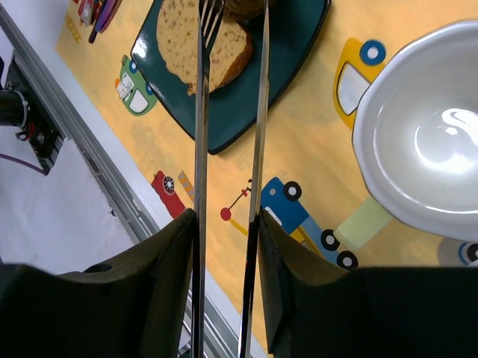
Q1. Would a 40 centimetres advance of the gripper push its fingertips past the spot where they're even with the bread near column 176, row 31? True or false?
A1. true

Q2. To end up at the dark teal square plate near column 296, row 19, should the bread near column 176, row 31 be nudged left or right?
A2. right

